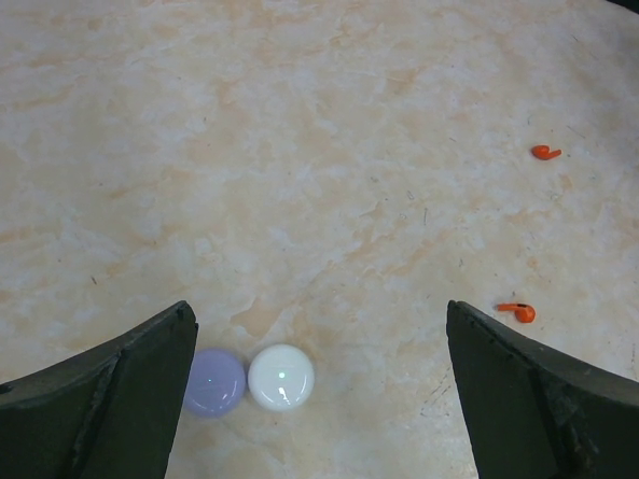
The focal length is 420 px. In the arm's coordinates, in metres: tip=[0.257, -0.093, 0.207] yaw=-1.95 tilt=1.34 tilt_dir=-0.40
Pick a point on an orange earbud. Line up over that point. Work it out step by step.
Orange earbud: pixel (524, 312)
Where the gripper would land: (302, 393)
Error right in the image ~ 0.189 m
Error up in the image ~ 0.073 m
Image right, in the arm's axes = (cos(yaw), sin(yaw)) = (cos(-1.95), sin(-1.95)) = (-0.370, -0.929)
Image up, in the arm's axes = (-sin(yaw), cos(yaw)) = (0.929, -0.370)
Move = error right * image right + error up * image up = 0.189 * (-0.370, -0.929) + 0.073 * (0.929, -0.370) = (-0.002, -0.203) m
Goal = tip + move = (0.257, -0.093) + (-0.002, -0.203) = (0.255, -0.296) m
Length of the move = sqrt((-0.002)**2 + (-0.203)**2) = 0.203 m
Lined up already (within 0.02 m)? 0.203 >= 0.02, so no
